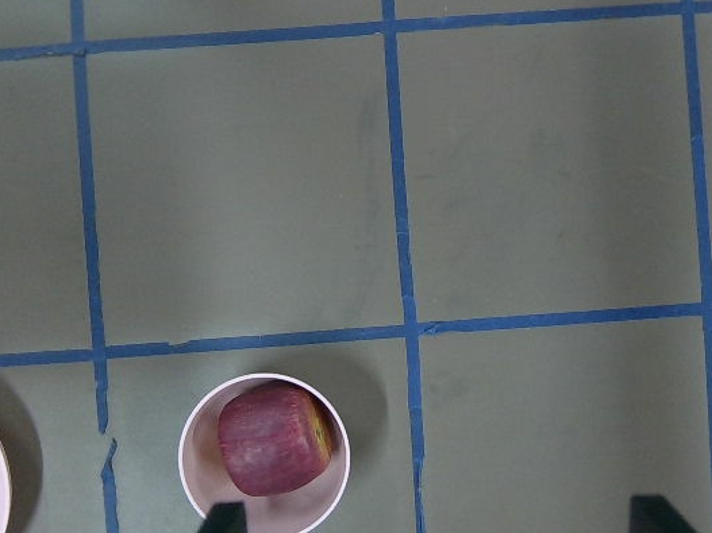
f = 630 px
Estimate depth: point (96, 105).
The camera is 0.497 metres from point (96, 105).

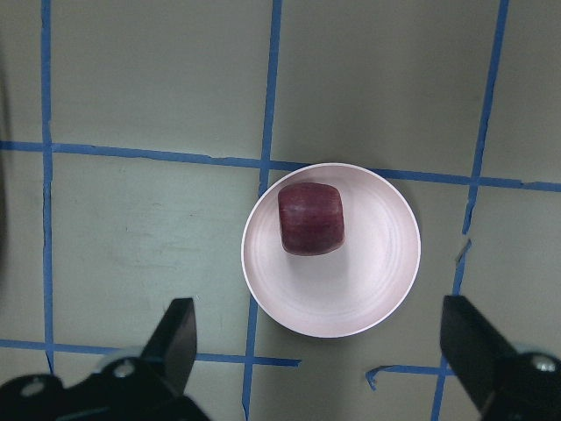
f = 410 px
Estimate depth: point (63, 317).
The camera is 0.477 metres from point (63, 317).

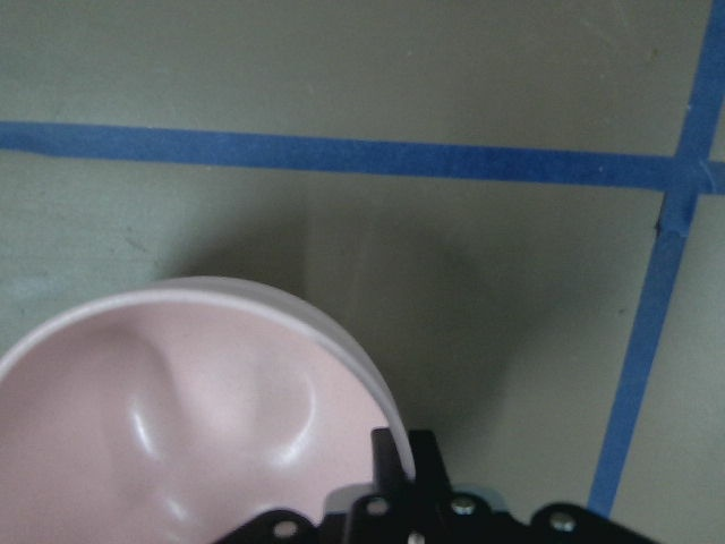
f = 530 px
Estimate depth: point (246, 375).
The camera is 0.181 metres from point (246, 375).

